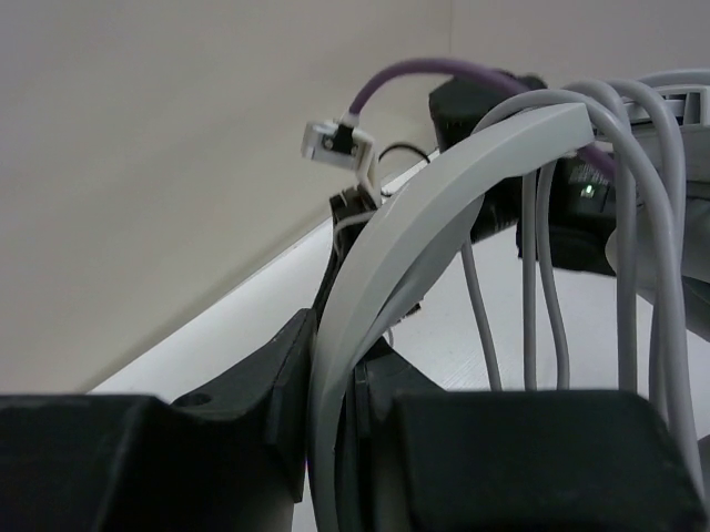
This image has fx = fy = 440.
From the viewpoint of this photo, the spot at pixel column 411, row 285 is 10.8 cm away.
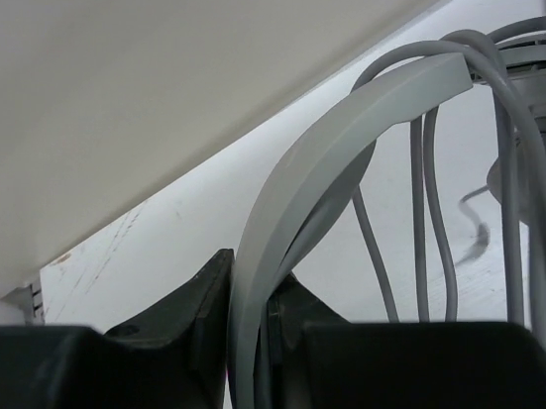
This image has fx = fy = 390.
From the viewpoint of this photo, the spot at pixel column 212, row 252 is 57.4 cm away.
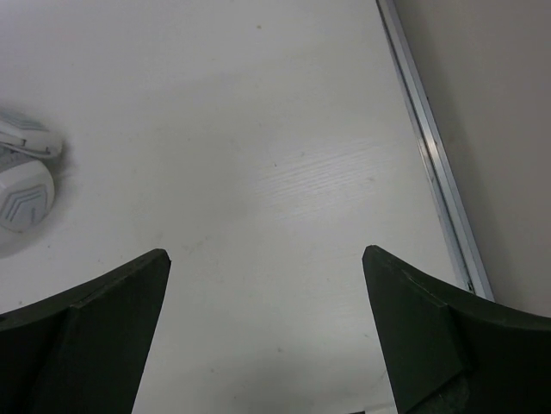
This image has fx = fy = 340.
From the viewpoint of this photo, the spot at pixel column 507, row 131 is 34.3 cm away.
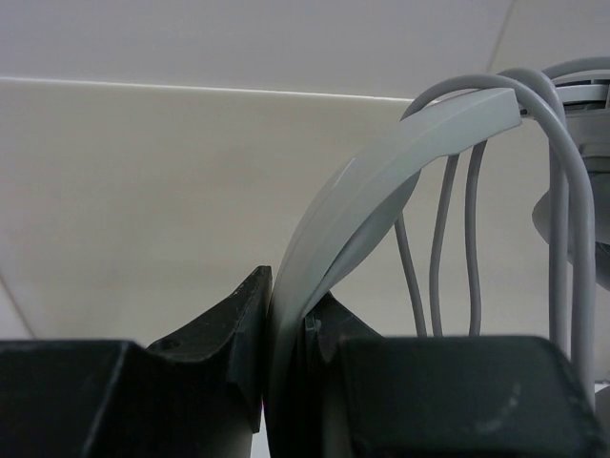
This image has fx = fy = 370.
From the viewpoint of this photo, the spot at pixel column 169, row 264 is 58.1 cm away.
